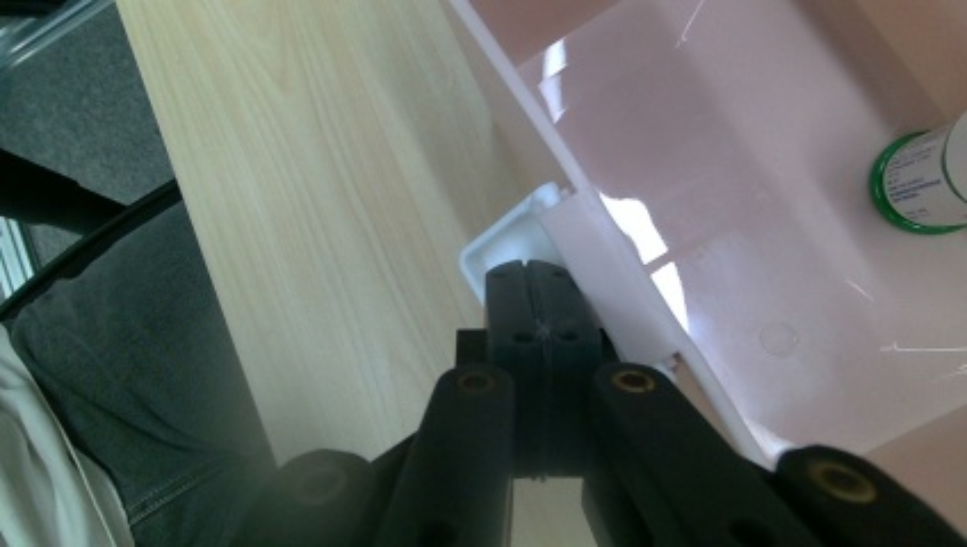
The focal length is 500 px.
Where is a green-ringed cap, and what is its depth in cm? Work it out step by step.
Location: (924, 165)
Opposite edges: (917, 133), (917, 233)
Apparent size = 233 − 133 = 100 px
Physical size ≈ 3.7 cm
Depth = focal length × physical size ÷ apparent size = 500 × 3.7 ÷ 100 = 18.5 cm
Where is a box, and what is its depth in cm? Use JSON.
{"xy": [730, 206], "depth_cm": 20.0}
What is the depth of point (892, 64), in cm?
19.2
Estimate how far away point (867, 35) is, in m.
0.19
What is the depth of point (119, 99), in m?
1.05
